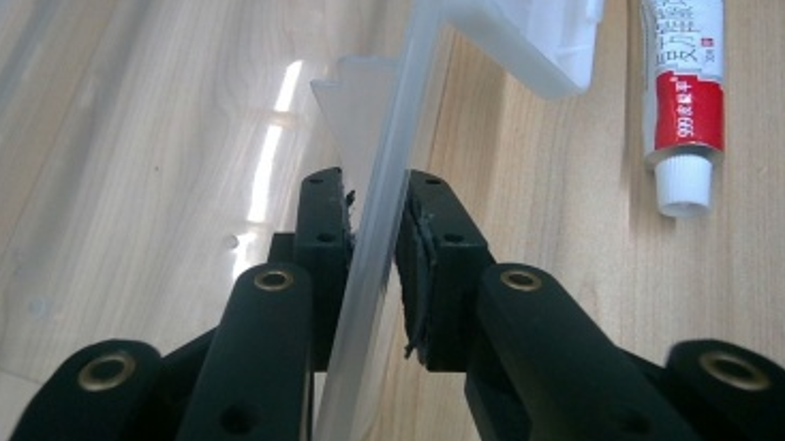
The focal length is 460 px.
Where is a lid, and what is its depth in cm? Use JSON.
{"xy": [683, 170], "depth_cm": 14.4}
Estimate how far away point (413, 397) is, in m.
0.156
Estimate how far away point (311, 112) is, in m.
0.199
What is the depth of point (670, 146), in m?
0.146
